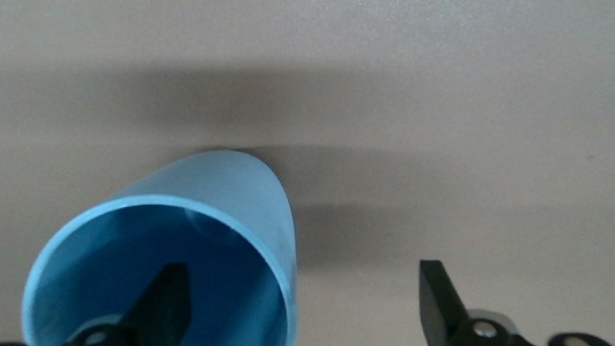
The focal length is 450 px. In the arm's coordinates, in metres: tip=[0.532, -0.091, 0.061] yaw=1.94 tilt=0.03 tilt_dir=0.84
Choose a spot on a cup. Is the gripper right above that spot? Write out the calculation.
Cup: pixel (227, 214)
Spot straight below the gripper: (304, 274)
Offset right in the picture ≈ -0.020 m
Offset up in the picture ≈ 0.036 m
Picture right, in the arm's axes = (cos(yaw), sin(yaw)) = (cos(1.94), sin(1.94)) = (-0.361, 0.933)
Picture up, in the arm's axes = (-sin(yaw), cos(yaw)) = (-0.933, -0.361)
Move = offset right × picture right + offset up × picture up = -0.020 × (-0.361, 0.933) + 0.036 × (-0.933, -0.361) = (-0.026, -0.032) m
Target = tip + move = (0.532, -0.091) + (-0.026, -0.032) = (0.506, -0.123) m
Distance to move = √((-0.026)² + (-0.032)²) = 0.041 m
Lined up (within 0.02 m)? 0.041 ≥ 0.02, so no
